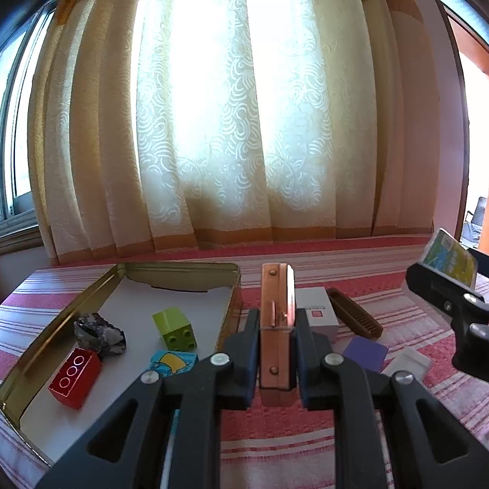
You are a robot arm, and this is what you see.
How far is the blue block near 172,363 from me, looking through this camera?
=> about 0.154 m
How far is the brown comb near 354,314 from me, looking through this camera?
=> about 0.253 m
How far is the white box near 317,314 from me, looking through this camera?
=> about 0.237 m
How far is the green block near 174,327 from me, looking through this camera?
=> about 0.195 m
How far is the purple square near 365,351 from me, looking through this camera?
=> about 0.191 m
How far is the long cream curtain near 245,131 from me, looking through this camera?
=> about 0.371 m
